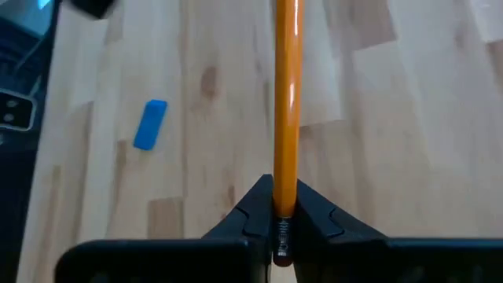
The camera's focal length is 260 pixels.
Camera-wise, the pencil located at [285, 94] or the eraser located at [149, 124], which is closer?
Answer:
Should be the pencil.
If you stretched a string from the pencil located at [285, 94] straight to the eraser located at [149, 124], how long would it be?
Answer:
About 19.9 centimeters.
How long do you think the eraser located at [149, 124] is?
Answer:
Roughly 4.9 centimeters.
